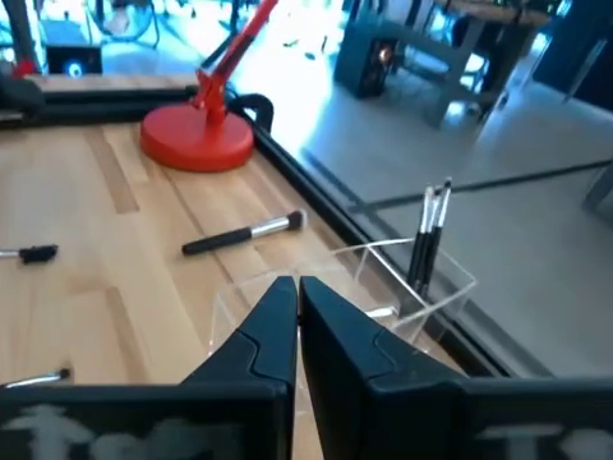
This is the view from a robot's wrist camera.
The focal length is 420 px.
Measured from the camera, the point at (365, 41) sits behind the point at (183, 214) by 2.80 m.
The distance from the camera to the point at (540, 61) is 4.45 m.
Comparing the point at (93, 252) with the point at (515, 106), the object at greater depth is the point at (515, 106).
